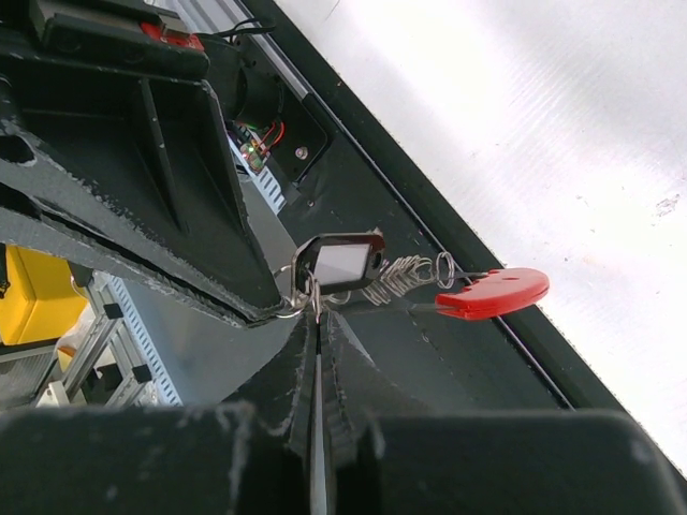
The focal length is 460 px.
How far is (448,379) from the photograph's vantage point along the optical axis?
17.14 inches

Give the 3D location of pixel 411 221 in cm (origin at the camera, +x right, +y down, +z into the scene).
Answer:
(6.5, -3.4, 44.8)

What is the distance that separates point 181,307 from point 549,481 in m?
0.69

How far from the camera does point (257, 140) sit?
549mm

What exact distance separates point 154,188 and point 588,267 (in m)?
0.34

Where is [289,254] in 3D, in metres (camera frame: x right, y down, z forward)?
(-0.064, -0.003, 0.538)

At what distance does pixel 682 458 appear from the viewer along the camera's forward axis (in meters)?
0.34

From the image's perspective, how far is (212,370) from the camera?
637 millimetres

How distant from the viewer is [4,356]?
87.62 inches

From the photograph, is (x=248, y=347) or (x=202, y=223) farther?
(x=248, y=347)

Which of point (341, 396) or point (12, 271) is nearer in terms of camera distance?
point (341, 396)

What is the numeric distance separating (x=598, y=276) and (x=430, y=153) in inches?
6.86

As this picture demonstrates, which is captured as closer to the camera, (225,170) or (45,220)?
(45,220)

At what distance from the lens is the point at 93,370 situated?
851 mm

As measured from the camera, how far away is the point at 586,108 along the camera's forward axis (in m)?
0.36

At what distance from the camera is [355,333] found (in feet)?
1.61

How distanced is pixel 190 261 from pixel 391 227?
1.119 feet
